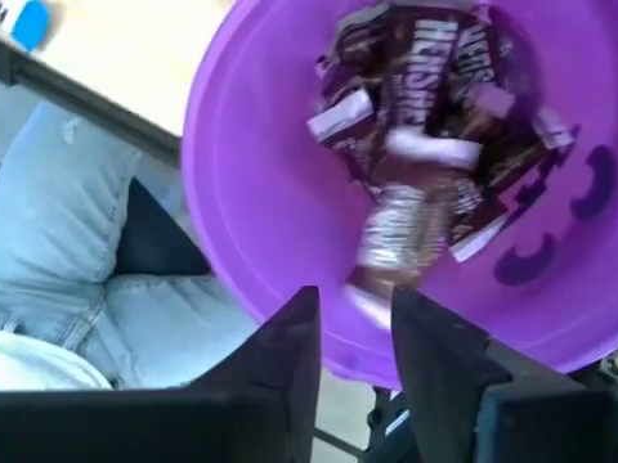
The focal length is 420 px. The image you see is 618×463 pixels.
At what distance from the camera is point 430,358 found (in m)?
0.08

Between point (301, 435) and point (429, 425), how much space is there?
0.03 metres

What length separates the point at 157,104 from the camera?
25.1 cm

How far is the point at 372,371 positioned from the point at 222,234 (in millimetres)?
78

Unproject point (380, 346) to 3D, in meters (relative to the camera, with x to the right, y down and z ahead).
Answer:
(0.029, 0.047, 0.168)

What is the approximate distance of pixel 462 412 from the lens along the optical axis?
64mm

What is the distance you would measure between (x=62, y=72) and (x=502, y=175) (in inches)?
10.10

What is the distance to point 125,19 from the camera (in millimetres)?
230

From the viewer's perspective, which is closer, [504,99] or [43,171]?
[504,99]

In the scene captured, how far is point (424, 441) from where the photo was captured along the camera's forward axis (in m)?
0.08

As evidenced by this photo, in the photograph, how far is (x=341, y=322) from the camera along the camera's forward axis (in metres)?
0.17

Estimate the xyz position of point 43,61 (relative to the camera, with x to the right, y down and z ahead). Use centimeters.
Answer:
(-16.0, -10.3, 25.4)

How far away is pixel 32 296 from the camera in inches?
17.47

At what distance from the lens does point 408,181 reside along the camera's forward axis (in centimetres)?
16.1

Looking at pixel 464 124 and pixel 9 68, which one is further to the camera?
pixel 9 68

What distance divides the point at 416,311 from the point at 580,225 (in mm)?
101

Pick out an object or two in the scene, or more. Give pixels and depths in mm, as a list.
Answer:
- round purple plastic bowl (269,245): 165 mm
